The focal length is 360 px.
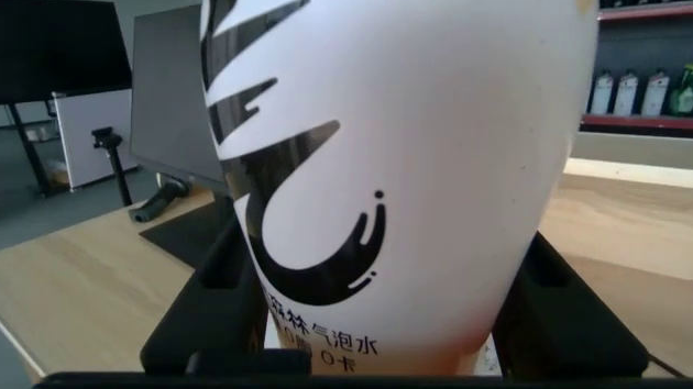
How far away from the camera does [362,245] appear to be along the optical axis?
6.2 centimetres

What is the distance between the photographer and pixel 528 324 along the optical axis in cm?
7.3

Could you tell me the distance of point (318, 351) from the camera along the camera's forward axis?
79 millimetres

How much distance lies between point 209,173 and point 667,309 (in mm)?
605

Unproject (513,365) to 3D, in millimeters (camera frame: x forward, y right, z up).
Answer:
(81, 38, -39)

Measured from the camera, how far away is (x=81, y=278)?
528 mm

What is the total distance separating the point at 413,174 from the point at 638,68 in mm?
2217

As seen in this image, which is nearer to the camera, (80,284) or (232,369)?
(232,369)

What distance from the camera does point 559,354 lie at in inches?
2.47

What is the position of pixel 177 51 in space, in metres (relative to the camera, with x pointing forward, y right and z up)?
(0.575, -0.273, 0.232)

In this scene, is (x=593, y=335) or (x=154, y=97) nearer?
(x=593, y=335)

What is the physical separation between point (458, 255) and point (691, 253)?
541mm

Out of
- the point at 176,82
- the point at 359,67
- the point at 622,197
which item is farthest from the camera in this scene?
the point at 176,82

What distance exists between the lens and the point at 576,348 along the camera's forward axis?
0.063 meters

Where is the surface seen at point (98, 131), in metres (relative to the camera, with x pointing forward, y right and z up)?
(1.012, -0.708, 0.181)

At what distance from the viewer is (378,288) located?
66 mm

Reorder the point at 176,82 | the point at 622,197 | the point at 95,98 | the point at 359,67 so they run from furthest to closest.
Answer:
the point at 95,98
the point at 176,82
the point at 622,197
the point at 359,67

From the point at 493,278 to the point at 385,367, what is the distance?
30 mm

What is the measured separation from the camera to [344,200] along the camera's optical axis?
5.9 centimetres

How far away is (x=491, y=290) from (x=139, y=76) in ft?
2.493

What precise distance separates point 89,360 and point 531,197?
47.7 centimetres

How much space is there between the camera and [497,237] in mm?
65

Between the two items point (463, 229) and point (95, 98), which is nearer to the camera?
point (463, 229)
